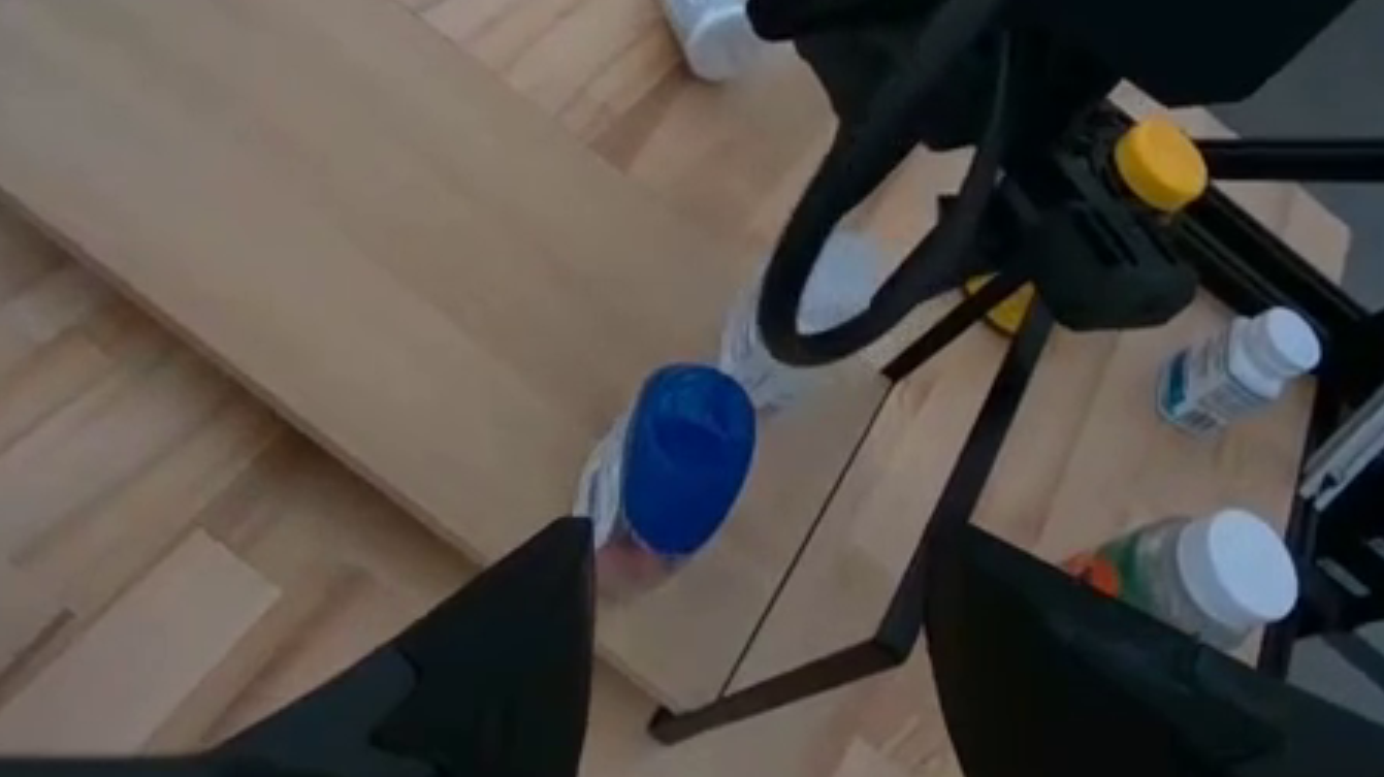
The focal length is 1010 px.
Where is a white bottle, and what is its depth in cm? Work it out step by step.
Pixel: (1224, 376)
Opposite edges: (1216, 335), (1257, 408)
Span in pixels = √((1257 − 1216)² + (408 − 335)²) = 84 px
Physical span ≈ 4.8 cm
Distance = focal length × physical span ÷ span in pixels = 1010 × 4.8 ÷ 84 = 57.7 cm
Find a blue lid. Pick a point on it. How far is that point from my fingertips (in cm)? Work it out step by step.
Where the fingertips would meet: pixel (772, 571), depth ≈ 11.0 cm
Blue lid: pixel (688, 438), depth ≈ 32.7 cm
Forward = object depth − fingertip depth = 32.7 − 11.0 = 21.7 cm
Right of the fingertips ≈ -0.7 cm
Down from the fingertips ≈ -0.5 cm
Total distance = √(forward² + right² + down²) = √(21.7² + (-0.7)² + (-0.5)²) = 21.7 cm
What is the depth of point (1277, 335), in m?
0.577
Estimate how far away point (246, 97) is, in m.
0.428
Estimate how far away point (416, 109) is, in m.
0.457
